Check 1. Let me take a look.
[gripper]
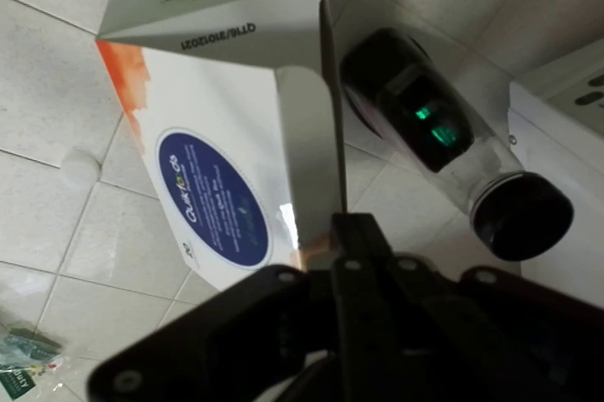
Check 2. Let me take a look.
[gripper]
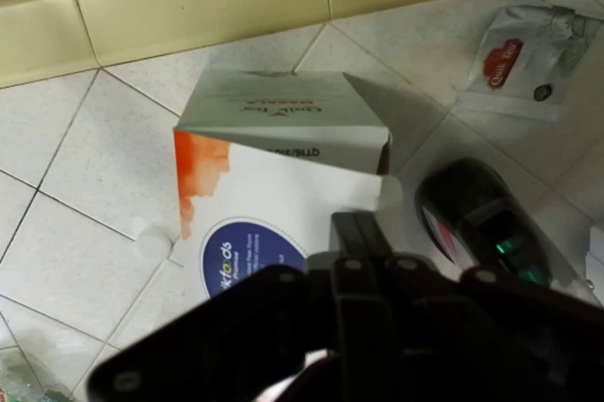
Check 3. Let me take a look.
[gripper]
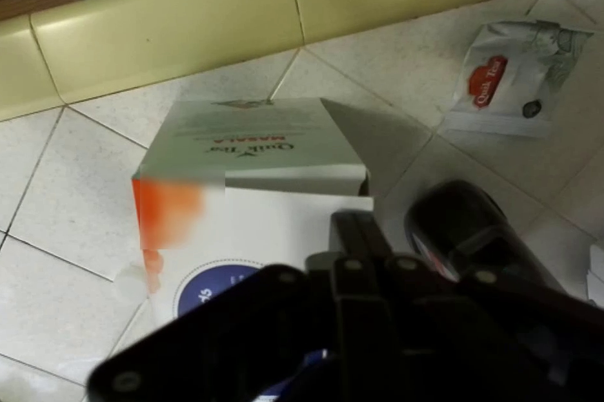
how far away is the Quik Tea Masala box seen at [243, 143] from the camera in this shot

From the lens, the Quik Tea Masala box seen at [243, 143] is about 21.6 centimeters away.

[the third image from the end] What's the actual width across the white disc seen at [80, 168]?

The width of the white disc seen at [80, 168] is 2.9 centimeters.

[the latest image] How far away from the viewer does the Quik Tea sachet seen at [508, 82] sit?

The Quik Tea sachet seen at [508, 82] sits 30.0 centimeters from the camera.

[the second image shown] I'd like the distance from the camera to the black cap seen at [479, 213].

Relative to the camera, the black cap seen at [479, 213] sits at a depth of 28.6 centimeters.

